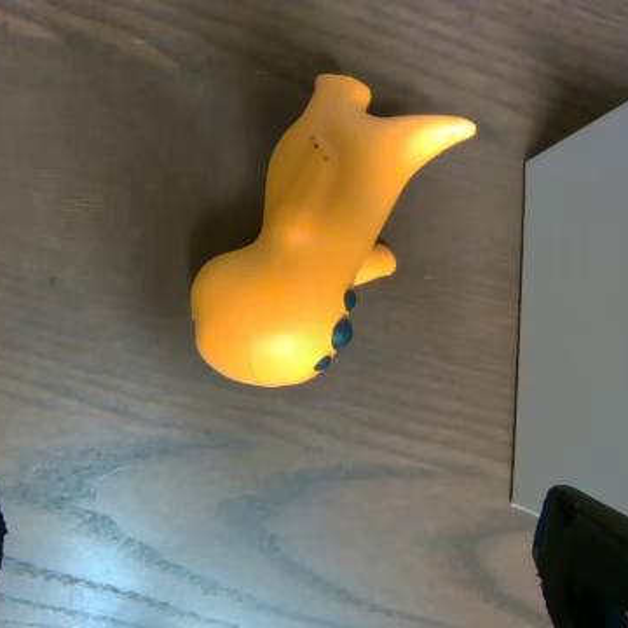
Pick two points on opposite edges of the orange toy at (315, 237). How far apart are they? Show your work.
Real size ≈ 13.0 cm
Edge pixels: (231, 377), (390, 116)
Size in pixels = √((390 - 231)² + (377 - 116)²) = 306 px
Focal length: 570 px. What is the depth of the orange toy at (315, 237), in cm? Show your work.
Depth = focal length × real size / size in pixels = 570 × 13.0 / 306 = 24.2 cm
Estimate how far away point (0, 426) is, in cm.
26.5
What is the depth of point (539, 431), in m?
0.28
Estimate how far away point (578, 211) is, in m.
0.26
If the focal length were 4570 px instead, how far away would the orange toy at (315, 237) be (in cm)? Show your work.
Depth = focal length × real size / size in pixels = 4570 × 13.0 / 306 = 194.2 cm
